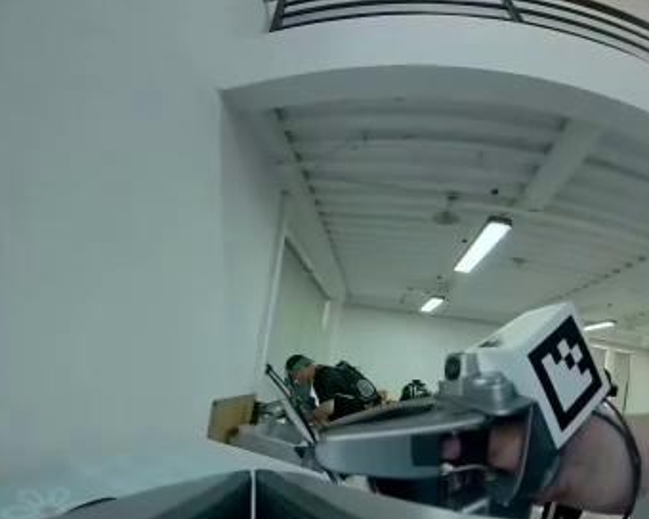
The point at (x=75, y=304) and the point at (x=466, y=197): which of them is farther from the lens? the point at (x=466, y=197)
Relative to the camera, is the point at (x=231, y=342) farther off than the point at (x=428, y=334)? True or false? false
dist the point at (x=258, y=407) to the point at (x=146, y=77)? 2.33 m
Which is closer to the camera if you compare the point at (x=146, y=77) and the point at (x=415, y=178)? the point at (x=146, y=77)
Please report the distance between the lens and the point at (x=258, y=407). 2.15 m
